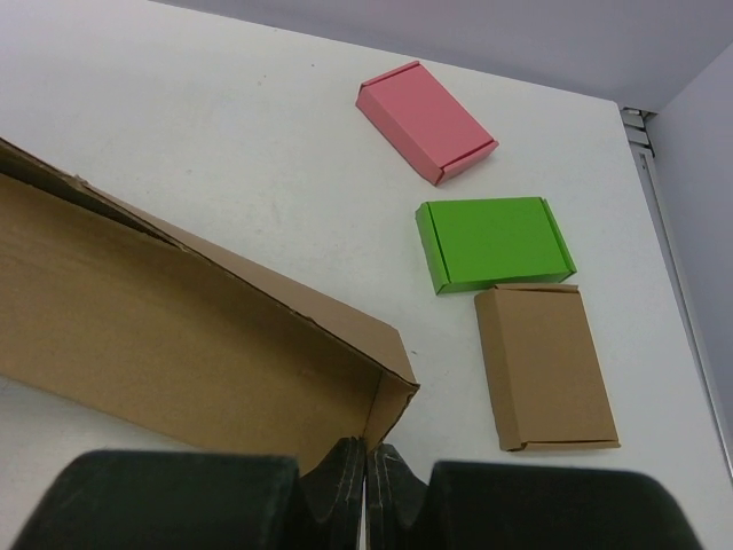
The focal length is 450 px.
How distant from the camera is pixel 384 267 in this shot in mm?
383

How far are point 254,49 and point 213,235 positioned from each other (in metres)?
0.225

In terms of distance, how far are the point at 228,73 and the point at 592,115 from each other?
1.350ft

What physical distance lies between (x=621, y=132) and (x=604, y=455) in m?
0.372

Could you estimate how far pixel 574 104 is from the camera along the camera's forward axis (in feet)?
1.730

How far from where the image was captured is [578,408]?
333mm

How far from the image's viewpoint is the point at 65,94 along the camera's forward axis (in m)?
0.396

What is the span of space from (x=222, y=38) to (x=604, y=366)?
0.484 m

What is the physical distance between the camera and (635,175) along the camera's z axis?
0.494 meters

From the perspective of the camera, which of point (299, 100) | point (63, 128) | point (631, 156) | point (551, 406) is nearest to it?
point (551, 406)

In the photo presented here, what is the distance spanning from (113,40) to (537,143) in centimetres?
44.2

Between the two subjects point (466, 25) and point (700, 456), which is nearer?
point (700, 456)

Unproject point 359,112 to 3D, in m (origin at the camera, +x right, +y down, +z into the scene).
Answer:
(-0.005, -0.162, 0.454)

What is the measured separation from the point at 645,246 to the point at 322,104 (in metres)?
0.356

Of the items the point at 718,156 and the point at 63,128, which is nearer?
the point at 63,128

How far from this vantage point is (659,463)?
1.161ft

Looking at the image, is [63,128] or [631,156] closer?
[63,128]

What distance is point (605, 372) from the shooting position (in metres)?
0.380

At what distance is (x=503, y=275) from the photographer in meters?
0.375

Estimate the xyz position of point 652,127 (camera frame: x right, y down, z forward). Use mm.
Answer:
(376, -190, 581)

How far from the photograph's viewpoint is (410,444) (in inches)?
12.74

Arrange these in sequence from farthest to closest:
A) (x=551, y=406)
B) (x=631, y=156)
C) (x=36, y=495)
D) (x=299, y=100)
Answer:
(x=631, y=156)
(x=299, y=100)
(x=551, y=406)
(x=36, y=495)

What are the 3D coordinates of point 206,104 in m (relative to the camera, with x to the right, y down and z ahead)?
(-0.148, -0.158, 0.421)
